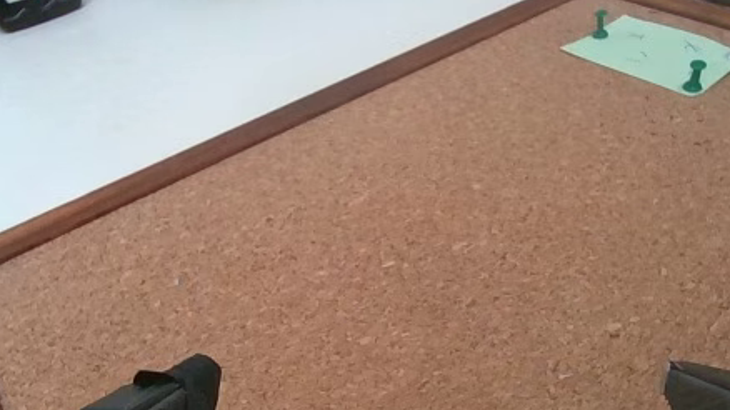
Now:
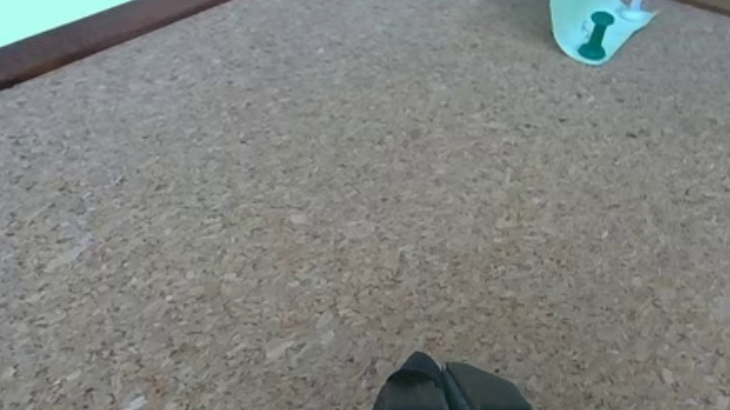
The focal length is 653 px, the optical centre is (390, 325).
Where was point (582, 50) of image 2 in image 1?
[685, 86]
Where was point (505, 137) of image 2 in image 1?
[610, 144]
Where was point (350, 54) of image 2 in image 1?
[523, 91]
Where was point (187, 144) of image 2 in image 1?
[420, 145]
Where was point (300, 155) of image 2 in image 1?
[482, 153]
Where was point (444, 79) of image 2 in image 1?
[581, 107]
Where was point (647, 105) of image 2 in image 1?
[718, 124]
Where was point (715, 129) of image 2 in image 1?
out of view
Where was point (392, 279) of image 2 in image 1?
[522, 218]
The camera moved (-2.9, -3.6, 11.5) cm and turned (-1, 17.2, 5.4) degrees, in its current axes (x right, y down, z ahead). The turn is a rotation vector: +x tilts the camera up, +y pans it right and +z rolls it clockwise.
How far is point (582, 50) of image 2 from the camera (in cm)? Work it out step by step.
In image 1: (685, 86)
Lens distortion: small
Corrected for the turn = (685, 86) rotated by (1, -17.2, -5.4) degrees = (451, 76)
Disparity in x = 451 - 582 = -131 px
Pixels from centre = 451 - 390 = 61 px
Depth = (focal length * move right - pixels from centre * move ahead) / disparity = (653 * (-2.9) - 61 * 11.5) / (-131) = (-1893.7 - 701.5) / (-131) = -2595.2 / (-131) = 19.8 cm
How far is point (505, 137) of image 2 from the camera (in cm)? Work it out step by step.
In image 1: (610, 144)
Lens distortion: small
Corrected for the turn = (610, 144) rotated by (1, -17.2, -5.4) degrees = (390, 131)
Disparity in x = 390 - 505 = -115 px
Pixels from centre = 390 - 390 = 0 px
Depth = (focal length * move right - pixels from centre * move ahead) / disparity = (653 * (-2.9) - 0 * 11.5) / (-115) = (-1893.7 - 0) / (-115) = -1893.7 / (-115) = 16.5 cm
